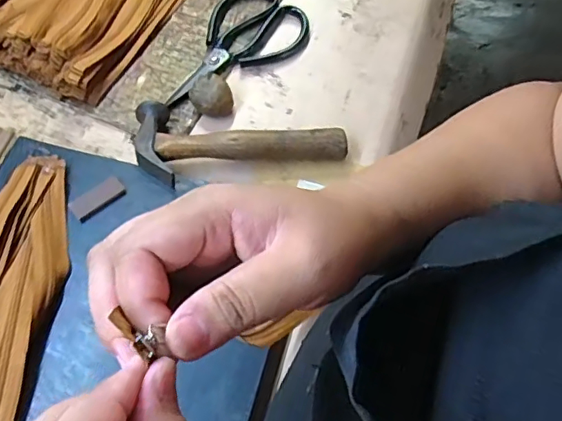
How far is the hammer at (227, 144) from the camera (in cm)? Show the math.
Opposite edges: (138, 128), (345, 158)
Real size across the line of sight ~ 20.3 cm
Size in the image = sqrt((345 - 138)**2 + (158 - 128)**2) = 209 px
Focal length ~ 540 px
Depth = focal length * real size / size in the image = 540 * 20.3 / 209 = 52.4 cm
